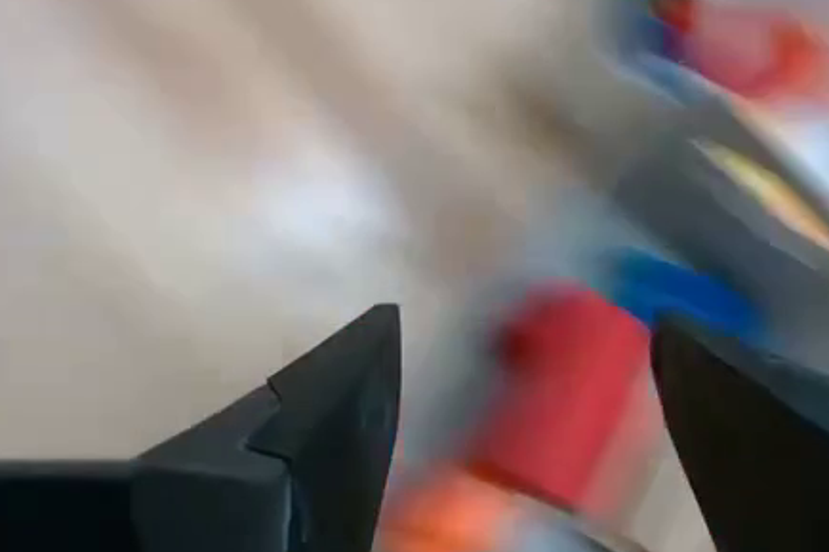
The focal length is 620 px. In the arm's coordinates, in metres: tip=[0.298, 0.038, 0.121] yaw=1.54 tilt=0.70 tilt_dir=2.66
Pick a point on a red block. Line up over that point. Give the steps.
Red block: at (561, 383)
Spot straight below the gripper: (378, 361)
Offset right in the picture: about 0.043 m
Offset up in the picture: about -0.008 m
Picture right, in the arm's axes = (cos(yaw), sin(yaw)) = (cos(1.54), sin(1.54)) = (0.031, 1.000)
Picture up, in the arm's axes = (-sin(yaw), cos(yaw)) = (-1.000, 0.031)
Move = offset right * picture right + offset up * picture up = 0.043 * (0.031, 1.000) + (-0.008) * (-1.000, 0.031) = (0.009, 0.043) m
Goal = tip + move = (0.298, 0.038) + (0.009, 0.043) = (0.307, 0.081) m
Length of the move = sqrt(0.009^2 + 0.043^2) = 0.044 m
Lined up already (within 0.02 m)? 0.044 >= 0.02, so no
